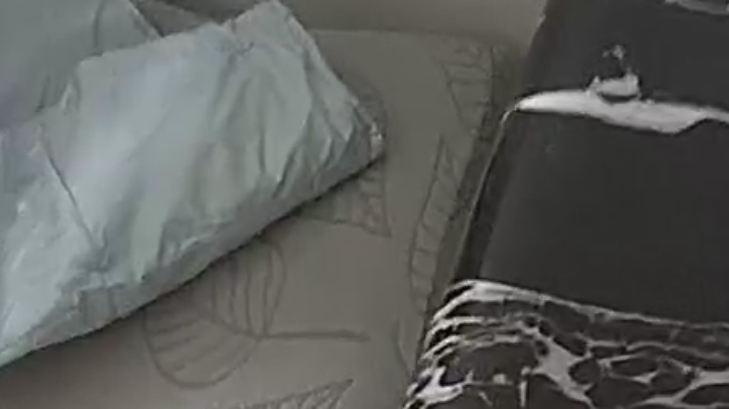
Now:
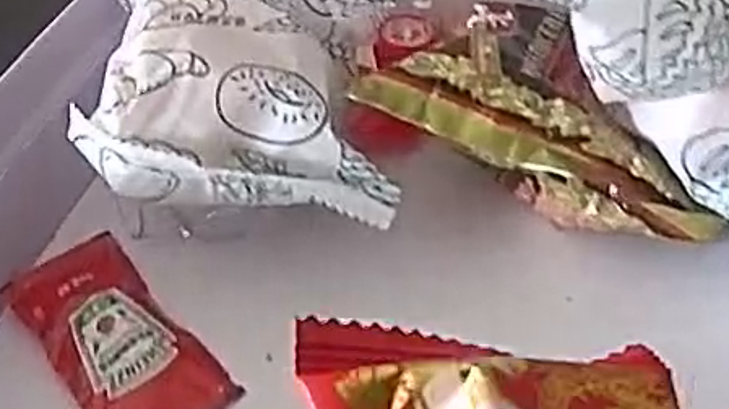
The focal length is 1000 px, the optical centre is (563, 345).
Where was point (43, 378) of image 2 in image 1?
out of view
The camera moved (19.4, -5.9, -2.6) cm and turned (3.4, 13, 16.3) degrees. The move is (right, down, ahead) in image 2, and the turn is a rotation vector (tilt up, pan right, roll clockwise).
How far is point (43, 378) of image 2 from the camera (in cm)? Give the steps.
Same point in image 1: out of view, so can't triangulate
Estimated depth ≈ 24.1 cm
